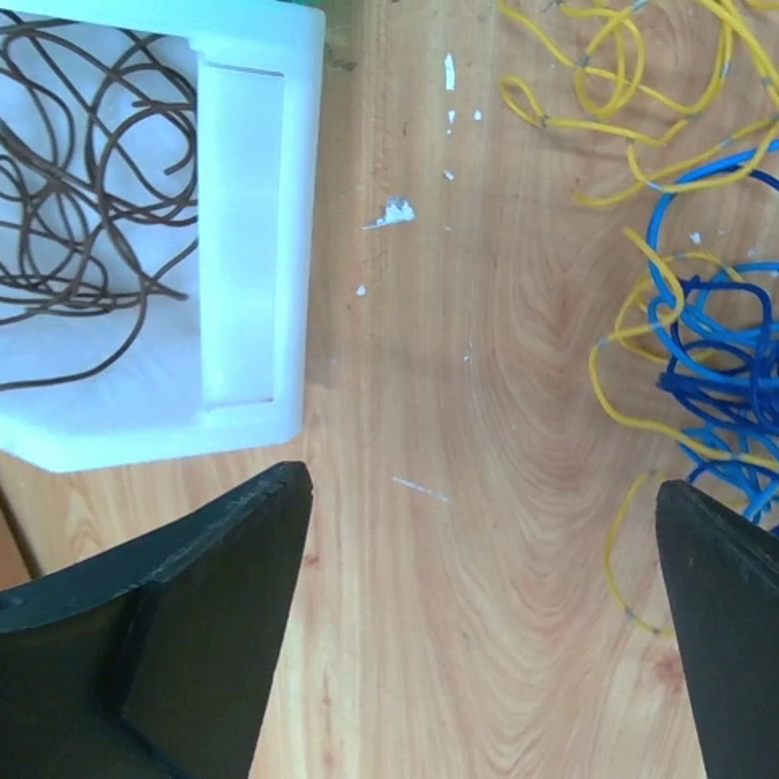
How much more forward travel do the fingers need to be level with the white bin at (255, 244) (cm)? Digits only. 6.6
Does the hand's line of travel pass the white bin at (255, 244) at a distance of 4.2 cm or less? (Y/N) N
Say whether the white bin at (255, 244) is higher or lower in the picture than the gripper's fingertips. higher
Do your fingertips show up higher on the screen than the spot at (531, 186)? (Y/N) N
